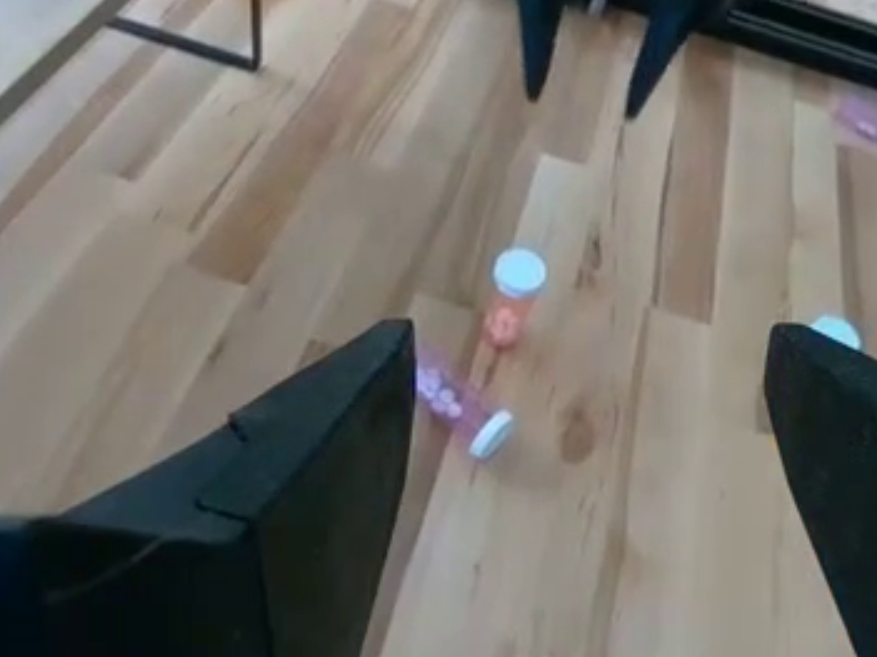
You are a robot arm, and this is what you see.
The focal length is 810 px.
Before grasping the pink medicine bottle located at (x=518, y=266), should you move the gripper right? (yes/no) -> no
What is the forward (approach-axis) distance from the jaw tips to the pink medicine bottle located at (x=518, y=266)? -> around 0.293 m
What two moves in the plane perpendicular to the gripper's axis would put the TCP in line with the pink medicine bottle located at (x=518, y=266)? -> 0.018 m left, 0.111 m down
